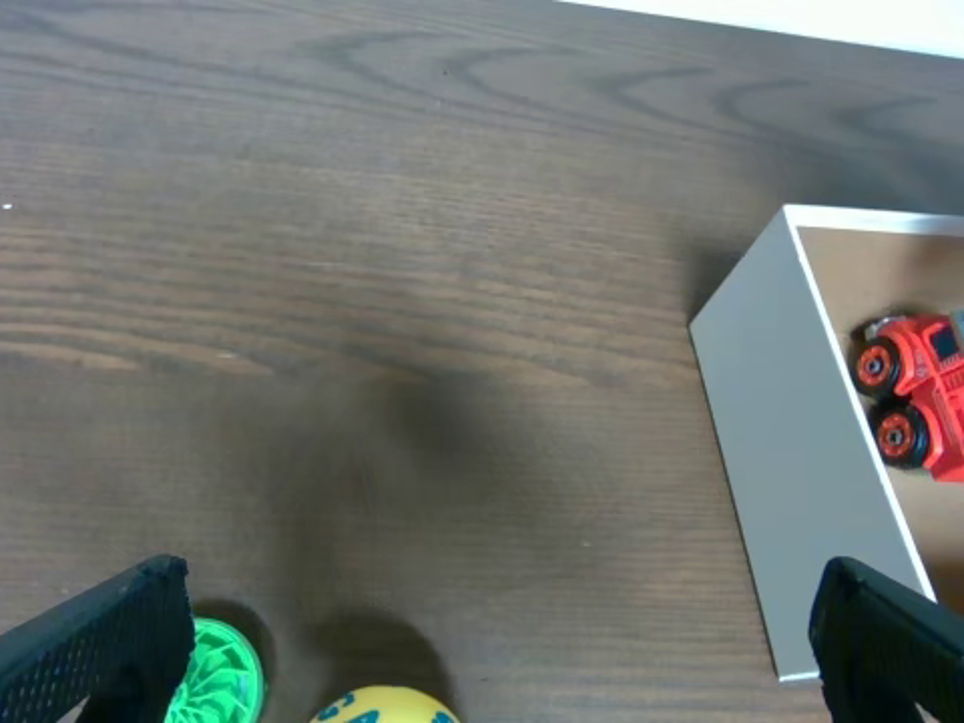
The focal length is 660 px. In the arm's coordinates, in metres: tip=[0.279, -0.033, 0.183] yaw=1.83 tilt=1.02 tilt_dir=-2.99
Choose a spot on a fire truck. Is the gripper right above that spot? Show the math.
Fire truck: at (944, 368)
Going straight down, the gripper lands at: (410, 688)
Error right in the image ~ 0.252 m
Error up in the image ~ 0.148 m
Image right, in the arm's axes = (cos(yaw), sin(yaw)) = (cos(1.83), sin(1.83)) = (-0.256, 0.967)
Image up, in the arm's axes = (-sin(yaw), cos(yaw)) = (-0.967, -0.256)
Move = error right * image right + error up * image up = 0.252 * (-0.256, 0.967) + 0.148 * (-0.967, -0.256) = (-0.208, 0.206) m
Target = tip + move = (0.279, -0.033) + (-0.208, 0.206) = (0.071, 0.173) m
Distance to move = sqrt((-0.208)**2 + 0.206**2) = 0.293 m
Lined up (within 0.02 m)? 0.293 >= 0.02, so no
